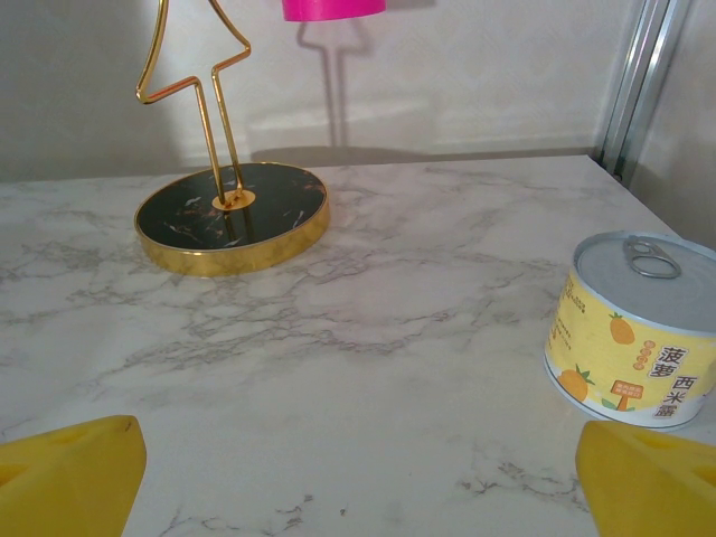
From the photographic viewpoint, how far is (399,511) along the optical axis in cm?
17.7

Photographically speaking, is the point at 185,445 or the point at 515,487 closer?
the point at 515,487

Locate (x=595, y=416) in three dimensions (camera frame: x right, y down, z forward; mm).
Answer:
(113, 69, 207)

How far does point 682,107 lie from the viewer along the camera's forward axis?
40.2 cm

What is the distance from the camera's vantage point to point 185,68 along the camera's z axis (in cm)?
42.5

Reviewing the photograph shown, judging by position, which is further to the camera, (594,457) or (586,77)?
(586,77)

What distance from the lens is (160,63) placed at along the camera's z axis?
0.42 meters

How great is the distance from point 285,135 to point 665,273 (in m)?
0.38

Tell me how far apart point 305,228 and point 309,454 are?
17.2 centimetres

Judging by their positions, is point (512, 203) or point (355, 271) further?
point (512, 203)

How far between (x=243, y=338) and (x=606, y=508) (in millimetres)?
211

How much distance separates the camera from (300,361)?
9.59 inches

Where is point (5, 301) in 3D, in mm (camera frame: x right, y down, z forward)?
(-241, 20, 298)

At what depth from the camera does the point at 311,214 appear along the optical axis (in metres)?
0.33

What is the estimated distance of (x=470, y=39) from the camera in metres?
0.42

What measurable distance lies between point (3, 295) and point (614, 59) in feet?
1.86

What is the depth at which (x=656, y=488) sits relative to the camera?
70mm

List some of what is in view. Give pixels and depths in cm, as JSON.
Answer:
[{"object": "pineapple can", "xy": [627, 329], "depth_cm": 18.0}]
